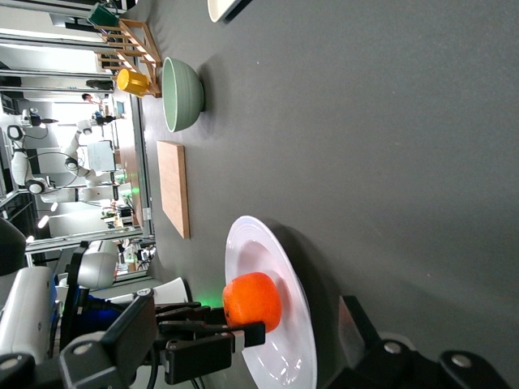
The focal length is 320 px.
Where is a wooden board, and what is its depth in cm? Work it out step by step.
Position in the image: (172, 160)
Opposite edges: (170, 142), (176, 228)
Size in the image = √((176 − 170)² + (228 − 142)²) = 86 px
Real size ≈ 24.2 cm
Distance = focal length × real size ÷ size in the image = 320 × 24.2 ÷ 86 = 90.0 cm
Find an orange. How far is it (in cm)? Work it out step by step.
Position in the image: (251, 296)
Opposite edges: (223, 302), (280, 302)
Size in the image = 280 − 223 = 57 px
Real size ≈ 6.4 cm
Distance = focal length × real size ÷ size in the image = 320 × 6.4 ÷ 57 = 35.9 cm
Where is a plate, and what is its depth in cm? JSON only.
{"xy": [284, 362], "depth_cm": 34.9}
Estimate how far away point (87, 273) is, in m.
0.32
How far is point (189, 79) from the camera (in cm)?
53.8
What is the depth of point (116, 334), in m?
0.12
